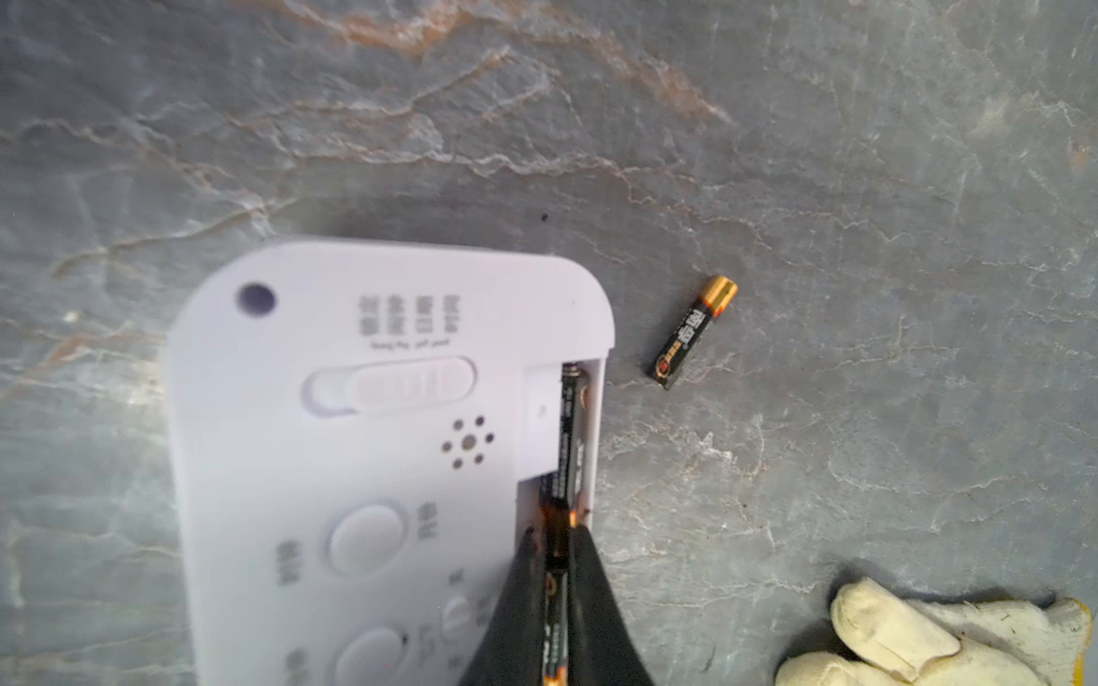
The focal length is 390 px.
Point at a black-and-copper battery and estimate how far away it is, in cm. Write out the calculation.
Position in the image: (718, 294)
Edge pixels: (656, 380), (727, 279)
Span in the image = √((727 - 656)² + (380 - 279)²) = 123 px
Physical span ≈ 4.2 cm
Distance from the camera = focal length · physical span / span in the image = 390 · 4.2 / 123 = 13.3 cm
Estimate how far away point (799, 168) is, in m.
0.15
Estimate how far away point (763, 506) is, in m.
0.17
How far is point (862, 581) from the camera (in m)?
0.19
